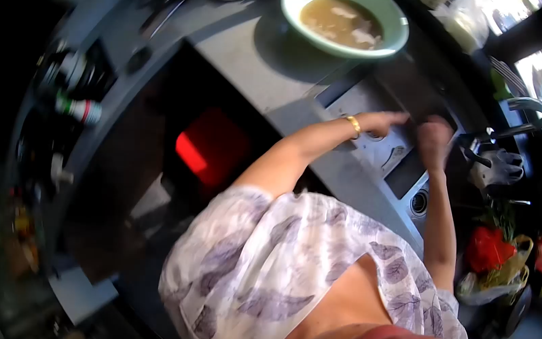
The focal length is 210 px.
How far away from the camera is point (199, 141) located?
3.238ft

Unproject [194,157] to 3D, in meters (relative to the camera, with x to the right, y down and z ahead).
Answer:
(-0.324, -0.054, 0.852)

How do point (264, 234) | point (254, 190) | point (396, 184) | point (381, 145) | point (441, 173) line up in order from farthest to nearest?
point (381, 145) > point (396, 184) > point (441, 173) > point (254, 190) > point (264, 234)

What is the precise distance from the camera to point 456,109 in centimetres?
47.9

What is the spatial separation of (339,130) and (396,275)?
27.4 centimetres

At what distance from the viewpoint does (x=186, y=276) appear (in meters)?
0.146

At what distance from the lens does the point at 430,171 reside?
0.362m

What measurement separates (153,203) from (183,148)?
2.464 ft

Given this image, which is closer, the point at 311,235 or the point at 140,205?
the point at 311,235

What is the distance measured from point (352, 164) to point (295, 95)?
9.13 inches

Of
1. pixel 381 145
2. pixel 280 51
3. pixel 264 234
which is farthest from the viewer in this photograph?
pixel 381 145

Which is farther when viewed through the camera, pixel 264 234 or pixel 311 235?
pixel 311 235

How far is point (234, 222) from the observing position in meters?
0.199

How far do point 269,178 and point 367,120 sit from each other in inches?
10.58

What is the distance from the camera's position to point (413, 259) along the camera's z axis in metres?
0.245

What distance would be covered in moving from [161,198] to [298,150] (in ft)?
4.373

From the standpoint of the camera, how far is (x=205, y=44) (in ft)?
1.858

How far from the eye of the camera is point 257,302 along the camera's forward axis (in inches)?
5.70

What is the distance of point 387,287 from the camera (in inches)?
7.20

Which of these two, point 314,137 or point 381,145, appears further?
point 381,145

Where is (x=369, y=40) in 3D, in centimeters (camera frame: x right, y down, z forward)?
(28.1, -38.5, 48.1)

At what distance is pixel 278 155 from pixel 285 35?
0.453 metres

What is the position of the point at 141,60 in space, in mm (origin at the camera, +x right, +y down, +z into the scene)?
(-471, -402, 577)
